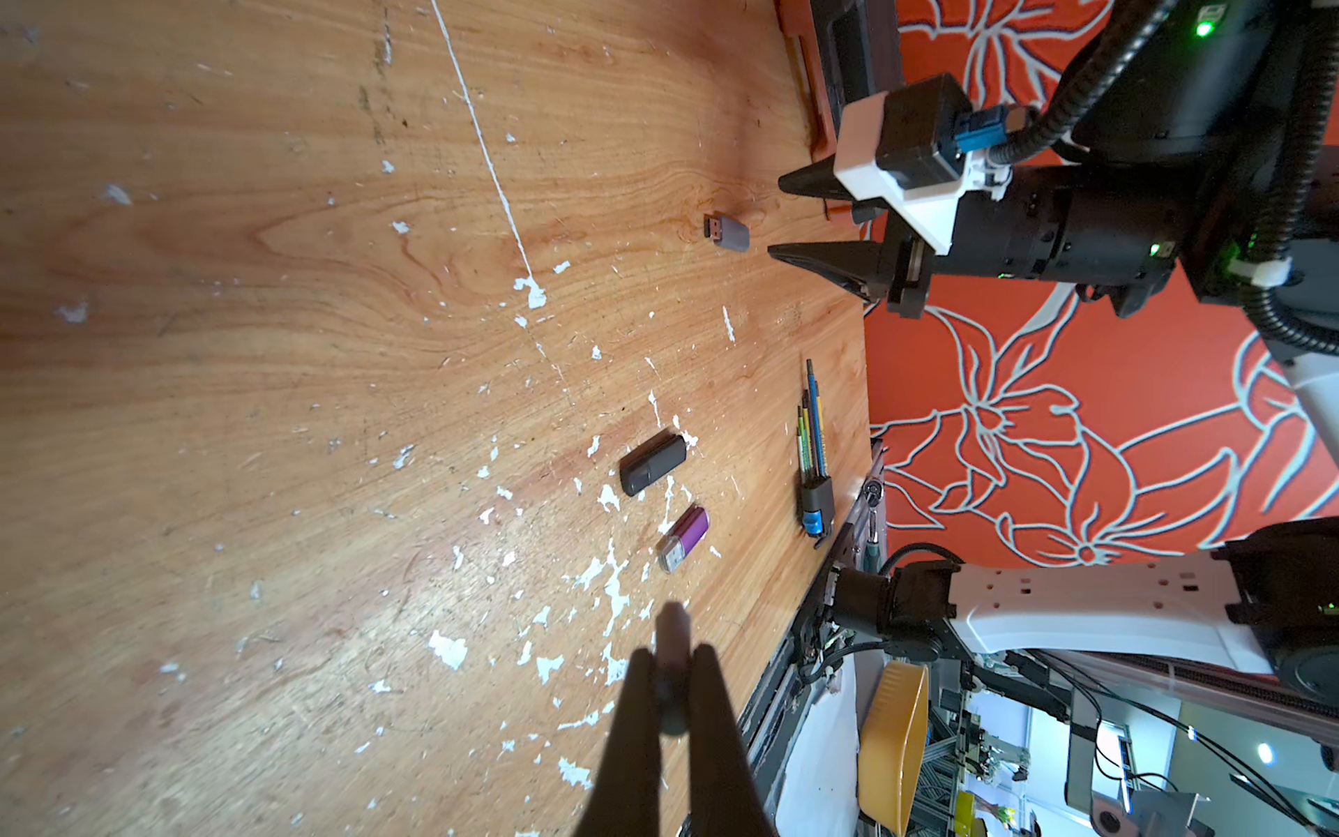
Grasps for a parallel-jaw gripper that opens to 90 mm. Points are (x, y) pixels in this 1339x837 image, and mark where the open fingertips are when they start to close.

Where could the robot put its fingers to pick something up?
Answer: [[646, 430], [656, 494]]

